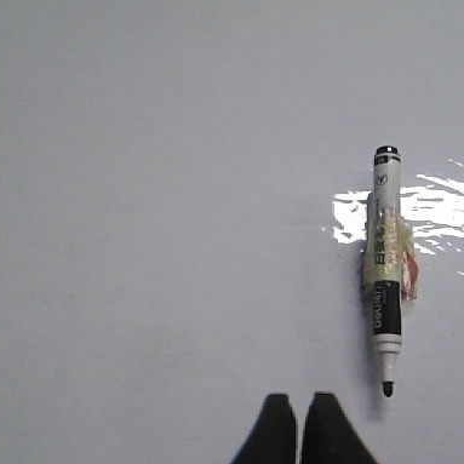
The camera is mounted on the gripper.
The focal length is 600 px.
Where is the black-and-white marker at x=383, y=268 left-right relative to the gripper fingers, and how far?
a. right 46 mm
b. left 46 mm
a
Moving forward 100 mm along where it's aimed, does the hand stay short of the black-and-white marker at x=383, y=268?
a. Yes
b. No
a
